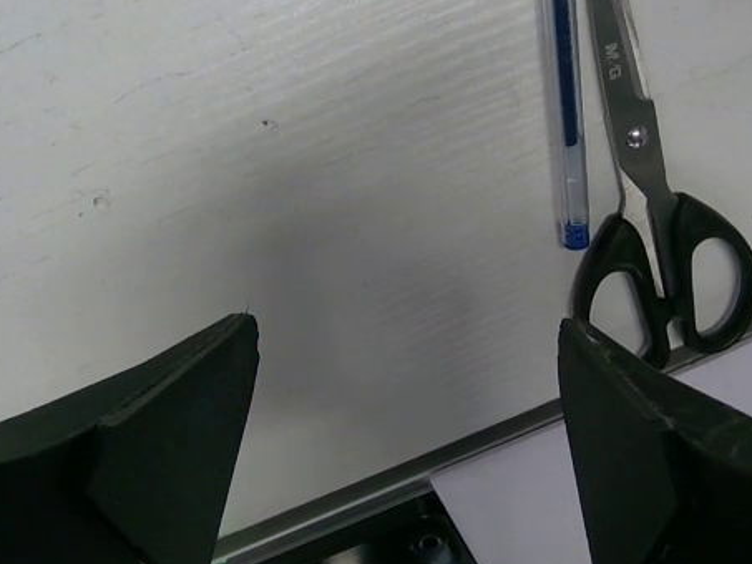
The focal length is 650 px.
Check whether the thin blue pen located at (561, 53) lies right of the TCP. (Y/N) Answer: Y
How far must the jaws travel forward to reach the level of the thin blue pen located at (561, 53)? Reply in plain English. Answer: The forward distance from the fingertips along the tool axis to the thin blue pen located at (561, 53) is 78 mm.
